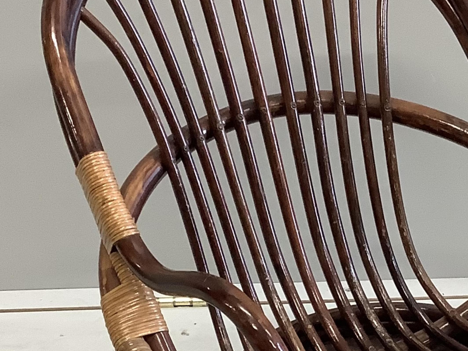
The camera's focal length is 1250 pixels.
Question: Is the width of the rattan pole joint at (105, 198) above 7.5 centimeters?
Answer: nope

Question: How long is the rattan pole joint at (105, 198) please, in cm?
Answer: I'd put the rattan pole joint at (105, 198) at 10.3 centimeters.

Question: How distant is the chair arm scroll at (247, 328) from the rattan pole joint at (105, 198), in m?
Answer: I'd say 0.274 meters.

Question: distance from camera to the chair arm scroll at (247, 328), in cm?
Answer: Somewhere near 126.7 centimeters.

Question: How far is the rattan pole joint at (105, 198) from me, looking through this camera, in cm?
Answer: Somewhere near 142.3 centimeters.

